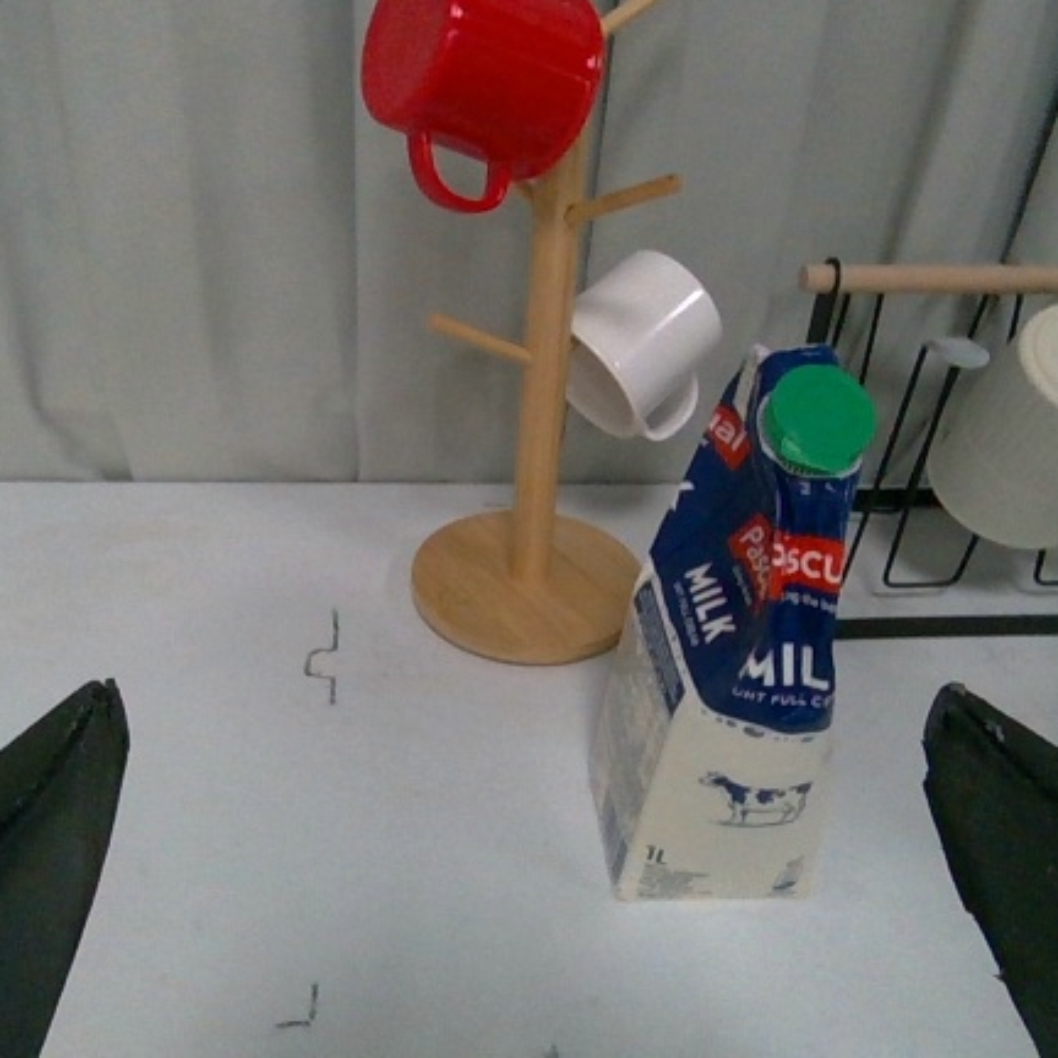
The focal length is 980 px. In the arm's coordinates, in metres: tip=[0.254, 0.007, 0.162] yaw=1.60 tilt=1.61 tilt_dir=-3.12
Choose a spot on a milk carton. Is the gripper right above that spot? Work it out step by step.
Milk carton: pixel (716, 721)
Going straight down, the gripper lands: below the image
Offset right in the image ≈ 0.086 m
Offset up in the image ≈ 0.150 m
Image right, in the arm's axes = (cos(yaw), sin(yaw)) = (cos(1.60), sin(1.60)) = (-0.029, 1.000)
Image up, in the arm's axes = (-sin(yaw), cos(yaw)) = (-1.000, -0.029)
Move = offset right × image right + offset up × image up = 0.086 × (-0.029, 1.000) + 0.150 × (-1.000, -0.029) = (-0.152, 0.082) m
New position = tip + move = (0.254, 0.007) + (-0.152, 0.082) = (0.102, 0.089) m
Distance to move = √((-0.152)² + 0.082²) = 0.173 m
Lined up (within 0.02 m)? 0.173 ≥ 0.02, so no
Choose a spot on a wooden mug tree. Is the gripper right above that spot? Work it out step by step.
Wooden mug tree: pixel (525, 586)
Going straight down, the gripper lands: below the image
Offset right in the image ≈ 0.055 m
Offset up in the image ≈ 0.347 m
Image right, in the arm's axes = (cos(yaw), sin(yaw)) = (cos(1.60), sin(1.60)) = (-0.029, 1.000)
Image up, in the arm's axes = (-sin(yaw), cos(yaw)) = (-1.000, -0.029)
Move = offset right × image right + offset up × image up = 0.055 × (-0.029, 1.000) + 0.347 × (-1.000, -0.029) = (-0.349, 0.045) m
New position = tip + move = (0.254, 0.007) + (-0.349, 0.045) = (-0.095, 0.052) m
Distance to move = √((-0.349)² + 0.045²) = 0.352 m
Lined up (within 0.02 m)? 0.352 ≥ 0.02, so no
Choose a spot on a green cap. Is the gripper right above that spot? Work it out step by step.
Green cap: pixel (819, 420)
Going straight down, the gripper lands: below the image
Offset right in the image ≈ 0.103 m
Offset up in the image ≈ 0.163 m
Image right, in the arm's axes = (cos(yaw), sin(yaw)) = (cos(1.60), sin(1.60)) = (-0.029, 1.000)
Image up, in the arm's axes = (-sin(yaw), cos(yaw)) = (-1.000, -0.029)
Move = offset right × image right + offset up × image up = 0.103 × (-0.029, 1.000) + 0.163 × (-1.000, -0.029) = (-0.166, 0.098) m
New position = tip + move = (0.254, 0.007) + (-0.166, 0.098) = (0.088, 0.105) m
Distance to move = √((-0.166)² + 0.098²) = 0.193 m
Lined up (within 0.02 m)? 0.193 ≥ 0.02, so no
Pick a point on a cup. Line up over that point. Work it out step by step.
Cup: pixel (481, 64)
Going straight down, the gripper lands: below the image
Offset right in the image ≈ 0.013 m
Offset up in the image ≈ 0.284 m
Image right, in the arm's axes = (cos(yaw), sin(yaw)) = (cos(1.60), sin(1.60)) = (-0.029, 1.000)
Image up, in the arm's axes = (-sin(yaw), cos(yaw)) = (-1.000, -0.029)
Move = offset right × image right + offset up × image up = 0.013 × (-0.029, 1.000) + 0.284 × (-1.000, -0.029) = (-0.284, 0.005) m
New position = tip + move = (0.254, 0.007) + (-0.284, 0.005) = (-0.030, 0.012) m
Distance to move = √((-0.284)² + 0.005²) = 0.284 m
Lined up to begin with (within 0.02 m)? 0.284 ≥ 0.02, so no
